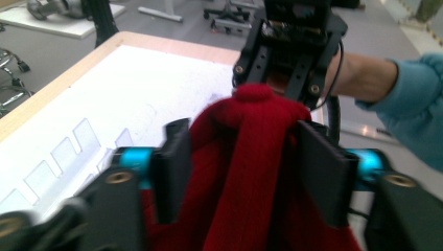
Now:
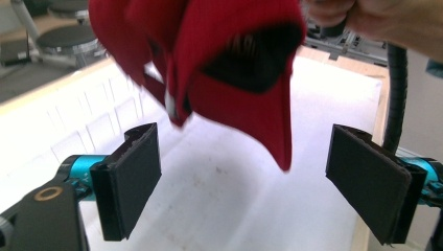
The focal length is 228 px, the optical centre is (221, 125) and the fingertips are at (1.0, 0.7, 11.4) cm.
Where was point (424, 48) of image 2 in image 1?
[354, 95]
